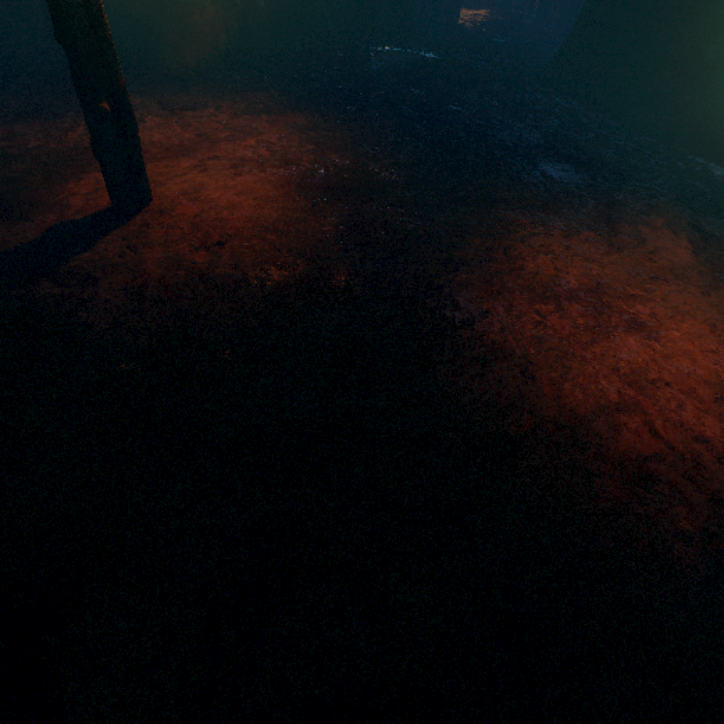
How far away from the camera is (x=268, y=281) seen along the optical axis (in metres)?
5.57

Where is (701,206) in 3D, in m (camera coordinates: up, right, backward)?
(3.07, 6.63, -8.50)

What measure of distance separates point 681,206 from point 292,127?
7.42m

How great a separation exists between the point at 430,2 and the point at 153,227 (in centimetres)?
1503

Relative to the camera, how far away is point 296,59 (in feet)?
34.8

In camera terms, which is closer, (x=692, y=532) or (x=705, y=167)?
(x=692, y=532)

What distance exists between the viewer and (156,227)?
5976 mm

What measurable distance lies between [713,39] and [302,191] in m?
10.0

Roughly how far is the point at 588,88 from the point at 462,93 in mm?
3320

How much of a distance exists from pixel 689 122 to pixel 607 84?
7.04 ft

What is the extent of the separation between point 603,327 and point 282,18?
35.3 ft

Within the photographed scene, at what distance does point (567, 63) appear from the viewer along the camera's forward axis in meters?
11.2

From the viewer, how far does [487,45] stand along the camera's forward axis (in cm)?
1360

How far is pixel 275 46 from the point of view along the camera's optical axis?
35.2ft

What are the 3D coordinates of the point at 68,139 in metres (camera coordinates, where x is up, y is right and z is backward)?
(3.60, -4.71, -7.03)

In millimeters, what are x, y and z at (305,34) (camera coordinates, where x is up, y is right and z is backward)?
(8242, -1420, -10768)

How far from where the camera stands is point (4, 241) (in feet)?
17.9

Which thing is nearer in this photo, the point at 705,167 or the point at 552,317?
the point at 552,317

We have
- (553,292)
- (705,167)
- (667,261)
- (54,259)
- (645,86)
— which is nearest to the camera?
(54,259)

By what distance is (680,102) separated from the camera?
34.7 ft

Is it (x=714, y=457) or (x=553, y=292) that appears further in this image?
(x=553, y=292)

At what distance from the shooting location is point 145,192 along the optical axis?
613 cm

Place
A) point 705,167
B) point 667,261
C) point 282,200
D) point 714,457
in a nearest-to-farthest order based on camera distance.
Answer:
1. point 714,457
2. point 282,200
3. point 667,261
4. point 705,167
